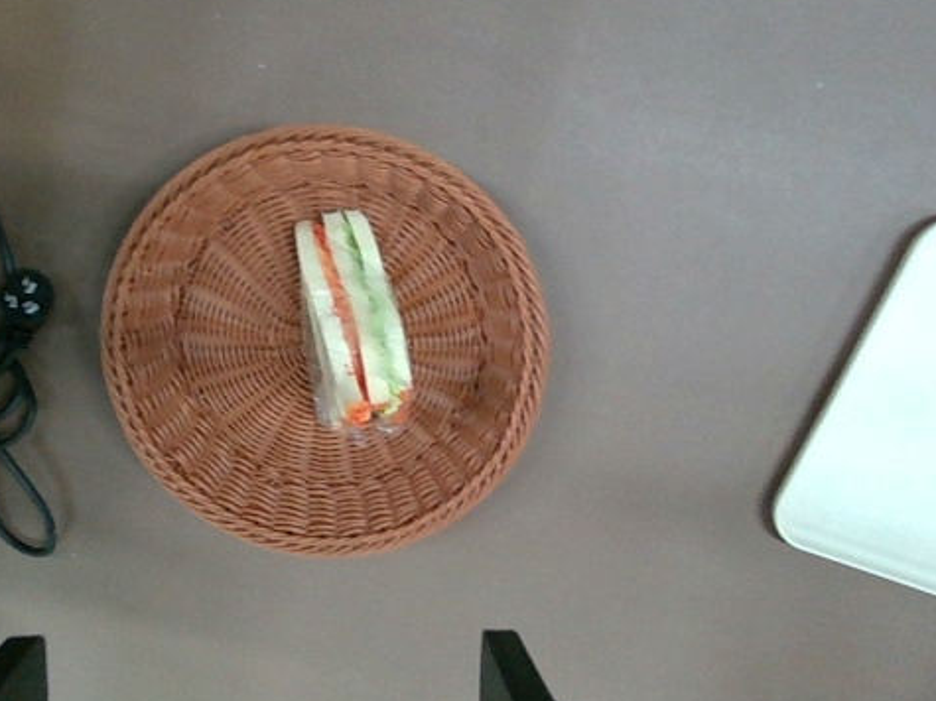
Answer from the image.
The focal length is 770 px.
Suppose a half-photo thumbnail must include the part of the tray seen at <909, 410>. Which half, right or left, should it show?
right
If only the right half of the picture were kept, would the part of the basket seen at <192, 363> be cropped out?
yes
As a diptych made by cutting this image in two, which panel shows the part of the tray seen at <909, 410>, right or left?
right
